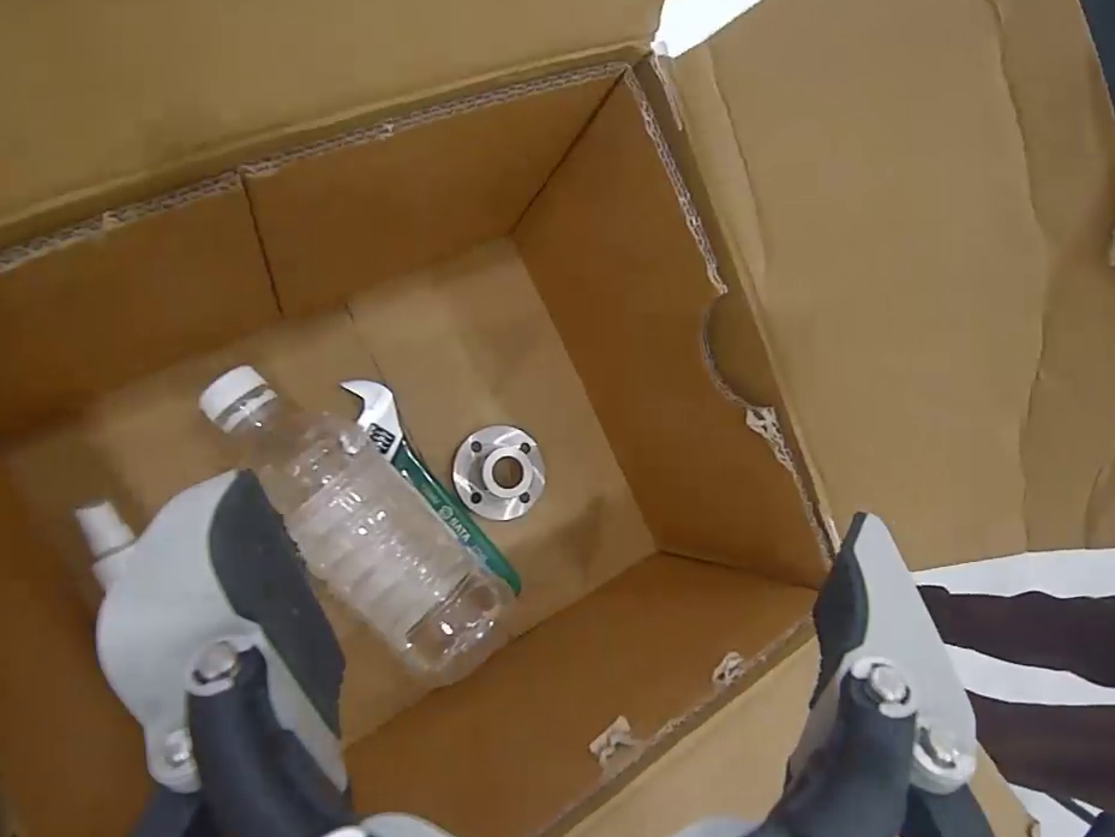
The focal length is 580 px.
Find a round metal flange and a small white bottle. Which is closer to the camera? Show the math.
Round metal flange: pixel (499, 476), depth: about 32.7 cm
Small white bottle: pixel (94, 532), depth: about 24.3 cm
Depths: 24.3 < 32.7
Closer to the camera: small white bottle
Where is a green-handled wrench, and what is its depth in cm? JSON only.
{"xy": [424, 488], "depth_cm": 31.1}
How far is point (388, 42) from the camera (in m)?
0.15
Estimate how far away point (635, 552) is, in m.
0.37
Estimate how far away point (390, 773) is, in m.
0.27
